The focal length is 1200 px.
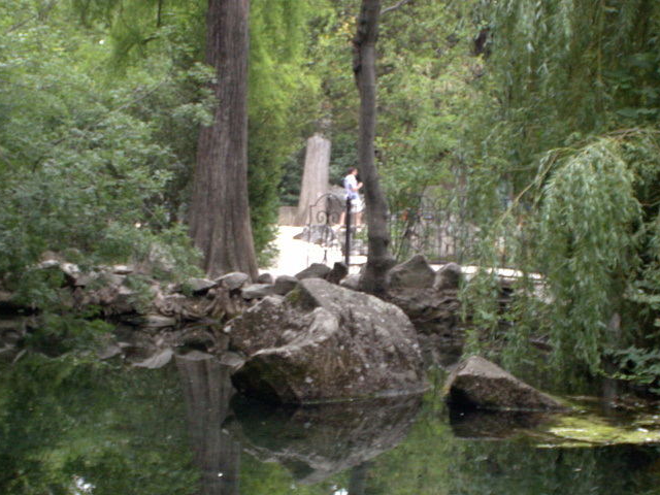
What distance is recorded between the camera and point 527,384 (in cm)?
804

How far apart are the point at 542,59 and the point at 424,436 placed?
2.97 meters

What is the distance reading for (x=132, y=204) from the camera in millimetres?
11072

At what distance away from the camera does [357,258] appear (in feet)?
56.9

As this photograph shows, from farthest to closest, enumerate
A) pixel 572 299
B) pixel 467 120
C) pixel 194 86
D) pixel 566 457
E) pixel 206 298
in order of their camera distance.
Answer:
pixel 194 86
pixel 206 298
pixel 467 120
pixel 572 299
pixel 566 457

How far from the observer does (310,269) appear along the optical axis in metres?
14.5

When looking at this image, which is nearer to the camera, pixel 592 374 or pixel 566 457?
pixel 566 457

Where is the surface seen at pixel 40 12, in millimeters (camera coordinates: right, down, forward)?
(-3984, -3239, 16684)

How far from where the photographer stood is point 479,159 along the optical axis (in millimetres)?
9493

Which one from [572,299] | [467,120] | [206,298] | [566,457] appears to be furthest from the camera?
[206,298]

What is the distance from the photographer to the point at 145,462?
19.8 feet

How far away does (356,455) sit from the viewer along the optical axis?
6.30 metres

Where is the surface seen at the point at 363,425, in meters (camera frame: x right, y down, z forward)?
(0.20, 1.06, 7.12)

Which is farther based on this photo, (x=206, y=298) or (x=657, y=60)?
(x=206, y=298)

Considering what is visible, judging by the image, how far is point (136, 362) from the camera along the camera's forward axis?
966cm

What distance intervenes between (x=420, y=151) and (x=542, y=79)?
847cm

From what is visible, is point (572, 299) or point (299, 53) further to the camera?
point (299, 53)

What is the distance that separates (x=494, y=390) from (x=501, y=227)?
114 centimetres

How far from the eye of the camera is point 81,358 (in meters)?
9.84

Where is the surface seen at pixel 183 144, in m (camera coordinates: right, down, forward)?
(-2.04, -1.43, 16.77)

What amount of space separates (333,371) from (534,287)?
149cm

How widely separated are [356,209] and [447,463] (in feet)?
48.7

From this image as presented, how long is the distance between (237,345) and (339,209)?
1270cm
